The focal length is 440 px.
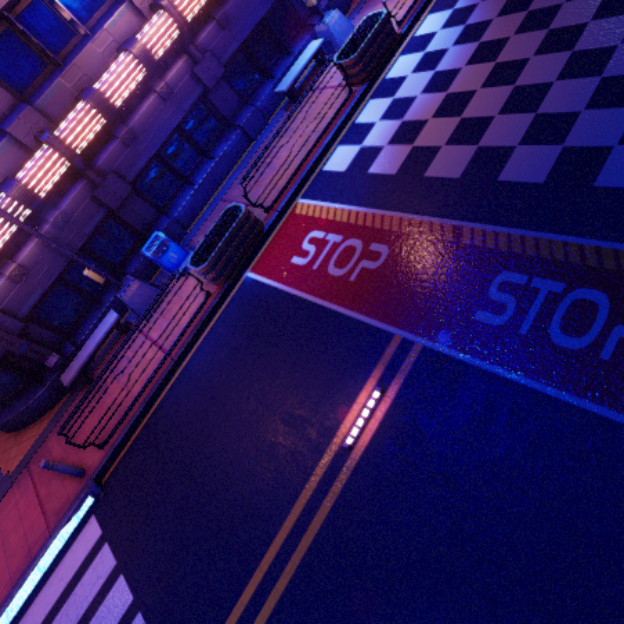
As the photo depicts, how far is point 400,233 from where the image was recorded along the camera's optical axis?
9.62 meters

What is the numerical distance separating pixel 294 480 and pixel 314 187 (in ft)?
26.2

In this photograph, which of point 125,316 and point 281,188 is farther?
point 125,316

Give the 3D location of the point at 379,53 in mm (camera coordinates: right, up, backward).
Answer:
(2126, 8019, -13449)

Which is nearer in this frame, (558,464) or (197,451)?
(558,464)

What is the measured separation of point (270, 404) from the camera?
934 cm

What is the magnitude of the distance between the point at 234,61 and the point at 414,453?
48.1 feet

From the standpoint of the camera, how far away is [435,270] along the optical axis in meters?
8.55

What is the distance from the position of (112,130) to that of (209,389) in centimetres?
837

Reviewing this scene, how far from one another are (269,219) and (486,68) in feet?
22.4

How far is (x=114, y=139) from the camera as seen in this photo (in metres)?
13.4

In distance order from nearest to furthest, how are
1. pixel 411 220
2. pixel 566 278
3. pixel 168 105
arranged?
pixel 566 278
pixel 411 220
pixel 168 105

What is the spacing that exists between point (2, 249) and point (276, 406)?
8875 mm

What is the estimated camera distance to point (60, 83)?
39.8 feet

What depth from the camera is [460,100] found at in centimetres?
1071

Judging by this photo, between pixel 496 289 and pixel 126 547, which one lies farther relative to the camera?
pixel 126 547

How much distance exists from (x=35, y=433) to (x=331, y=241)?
440 inches

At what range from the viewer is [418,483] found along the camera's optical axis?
672cm

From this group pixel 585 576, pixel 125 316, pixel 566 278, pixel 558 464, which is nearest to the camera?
pixel 585 576

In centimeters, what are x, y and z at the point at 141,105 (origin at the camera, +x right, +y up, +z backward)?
(-513, 627, -1356)

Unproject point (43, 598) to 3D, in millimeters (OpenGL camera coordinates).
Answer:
(-6046, -6474, -10472)

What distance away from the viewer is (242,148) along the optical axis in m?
15.9

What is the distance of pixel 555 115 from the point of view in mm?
8697
